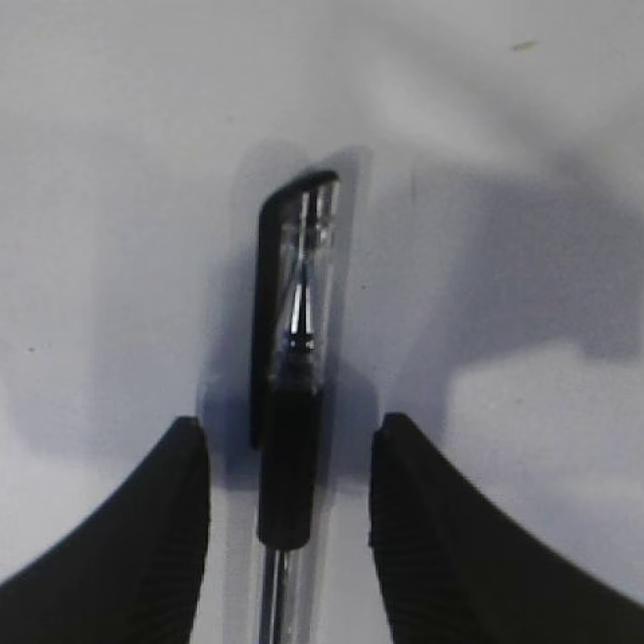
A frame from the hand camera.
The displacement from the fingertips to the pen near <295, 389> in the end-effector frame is 0.1 inches to the right, 0.4 inches up and 0.0 inches back.
